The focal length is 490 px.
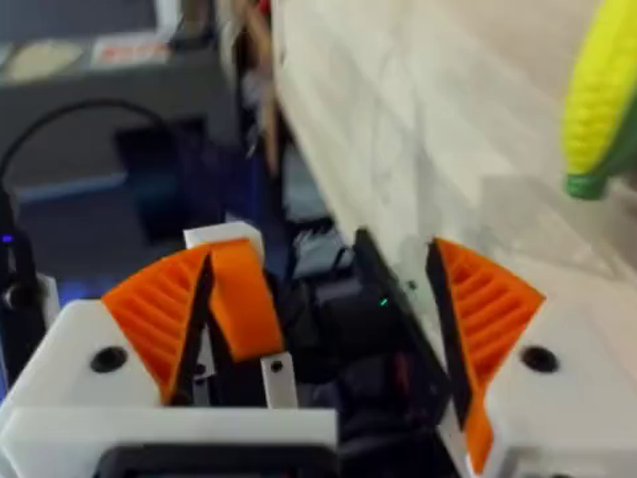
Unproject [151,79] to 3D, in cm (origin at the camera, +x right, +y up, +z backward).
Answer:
(-104.0, 100.1, -299.5)

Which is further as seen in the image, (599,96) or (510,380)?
(599,96)

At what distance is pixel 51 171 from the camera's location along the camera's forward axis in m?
3.23

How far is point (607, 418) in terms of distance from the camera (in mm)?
98

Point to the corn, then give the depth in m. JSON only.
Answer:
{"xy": [615, 86], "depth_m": 0.164}

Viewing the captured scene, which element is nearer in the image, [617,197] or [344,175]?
[617,197]

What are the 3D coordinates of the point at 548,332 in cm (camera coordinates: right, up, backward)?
(5.6, -2.3, -12.0)

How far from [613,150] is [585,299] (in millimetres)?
91

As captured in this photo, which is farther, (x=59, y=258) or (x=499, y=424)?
(x=59, y=258)

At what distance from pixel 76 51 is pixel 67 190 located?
0.93m

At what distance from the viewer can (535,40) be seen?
23.4 centimetres

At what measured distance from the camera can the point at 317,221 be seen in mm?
1145

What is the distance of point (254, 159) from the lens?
3.565 ft

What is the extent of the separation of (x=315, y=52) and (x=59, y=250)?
9.336 feet

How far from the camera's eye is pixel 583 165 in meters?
0.18

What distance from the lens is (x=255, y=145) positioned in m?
1.61

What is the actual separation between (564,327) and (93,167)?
11.817 feet

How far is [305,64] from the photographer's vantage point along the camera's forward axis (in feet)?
2.06
